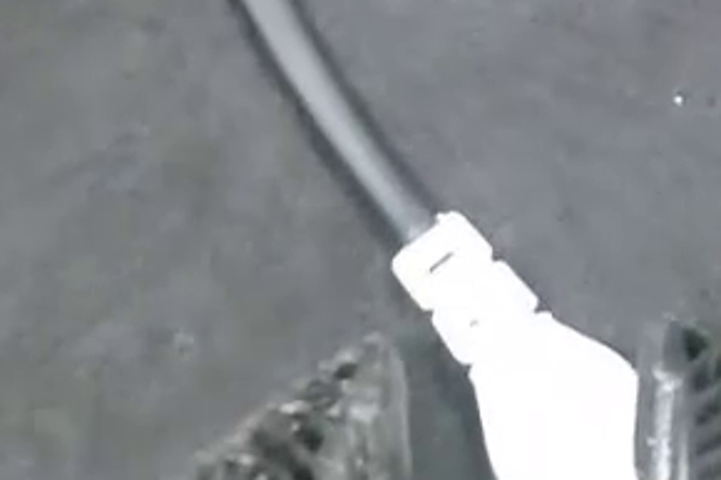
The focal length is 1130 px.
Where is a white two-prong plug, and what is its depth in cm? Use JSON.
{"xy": [553, 441], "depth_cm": 12.2}
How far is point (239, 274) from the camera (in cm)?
12.0
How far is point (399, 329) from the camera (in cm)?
12.4
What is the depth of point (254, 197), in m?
0.119
